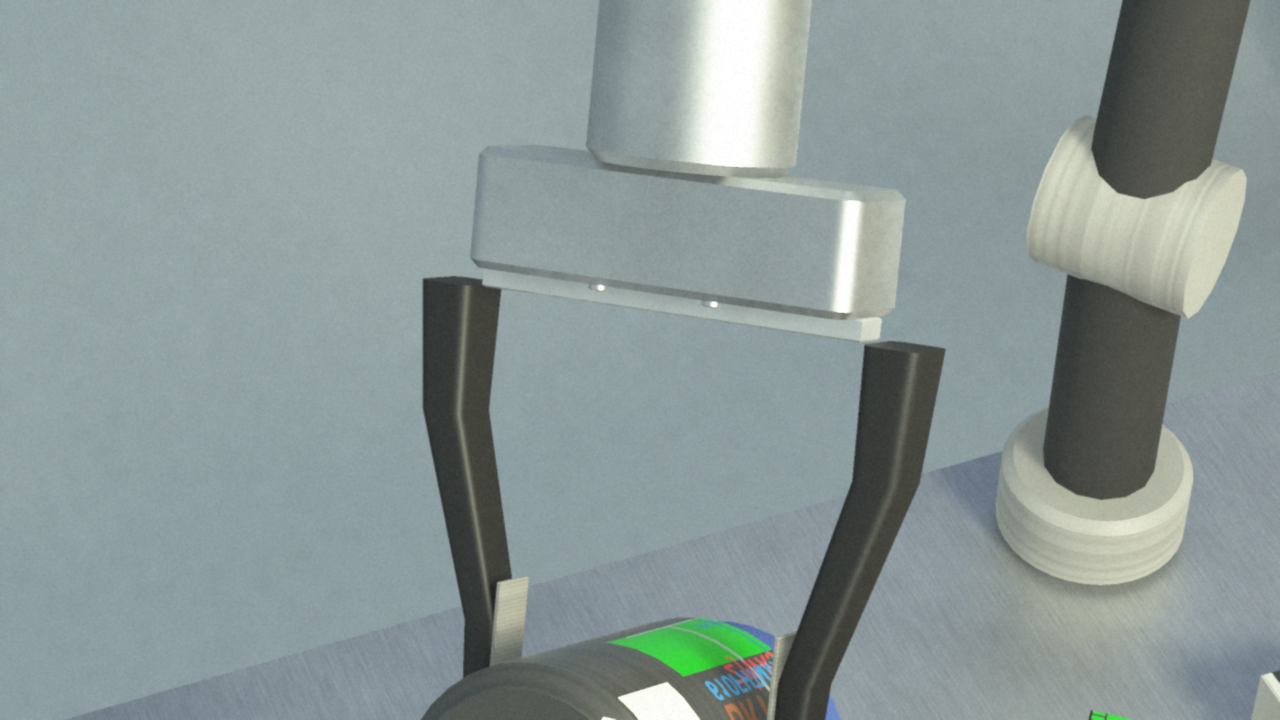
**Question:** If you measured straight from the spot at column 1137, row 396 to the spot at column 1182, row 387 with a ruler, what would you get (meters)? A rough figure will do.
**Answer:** around 1.2 metres

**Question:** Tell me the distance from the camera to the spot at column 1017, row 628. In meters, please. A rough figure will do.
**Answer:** around 1.3 metres

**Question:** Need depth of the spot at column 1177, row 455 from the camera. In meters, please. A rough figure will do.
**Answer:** around 1.3 metres

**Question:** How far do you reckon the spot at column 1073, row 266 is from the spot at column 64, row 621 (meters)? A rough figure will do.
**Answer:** around 1.2 metres

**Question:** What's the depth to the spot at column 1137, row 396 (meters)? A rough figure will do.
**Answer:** around 1.2 metres

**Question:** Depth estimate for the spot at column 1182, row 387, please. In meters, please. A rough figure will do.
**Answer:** around 2.4 metres

